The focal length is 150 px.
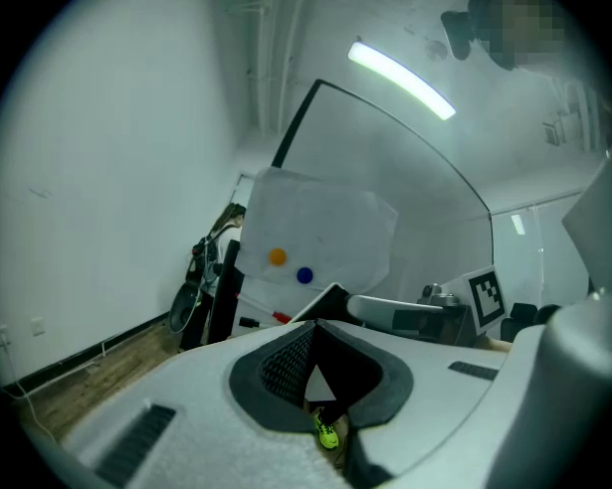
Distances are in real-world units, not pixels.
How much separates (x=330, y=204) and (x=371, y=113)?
15.17 inches

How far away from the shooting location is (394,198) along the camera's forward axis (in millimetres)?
339

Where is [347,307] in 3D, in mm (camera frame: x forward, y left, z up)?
(143, -43, -65)

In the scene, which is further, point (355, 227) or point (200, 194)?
point (200, 194)

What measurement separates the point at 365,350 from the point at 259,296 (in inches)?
8.83

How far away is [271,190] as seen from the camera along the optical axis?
0.862 ft

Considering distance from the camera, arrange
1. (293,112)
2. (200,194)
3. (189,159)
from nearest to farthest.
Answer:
(189,159)
(200,194)
(293,112)

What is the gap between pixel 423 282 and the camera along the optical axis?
33.2cm

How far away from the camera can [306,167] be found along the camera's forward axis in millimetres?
294

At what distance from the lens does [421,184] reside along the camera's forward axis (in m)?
0.378

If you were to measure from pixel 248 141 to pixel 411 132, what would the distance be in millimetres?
2683

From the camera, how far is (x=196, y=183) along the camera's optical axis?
5.018 feet

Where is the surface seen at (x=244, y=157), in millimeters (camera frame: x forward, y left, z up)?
(2202, 1024, 1450)

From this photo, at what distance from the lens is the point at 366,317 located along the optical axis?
134mm

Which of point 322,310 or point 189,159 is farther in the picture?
point 189,159

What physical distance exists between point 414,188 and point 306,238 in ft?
1.183

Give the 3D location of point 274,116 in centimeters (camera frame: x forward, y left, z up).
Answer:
(201.1, 52.5, 210.2)

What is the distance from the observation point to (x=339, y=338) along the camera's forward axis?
7.7 cm

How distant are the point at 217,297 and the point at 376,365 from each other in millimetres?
256

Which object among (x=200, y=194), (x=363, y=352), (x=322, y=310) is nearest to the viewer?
(x=363, y=352)

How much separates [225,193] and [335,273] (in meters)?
2.407

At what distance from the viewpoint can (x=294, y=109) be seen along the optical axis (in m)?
1.930
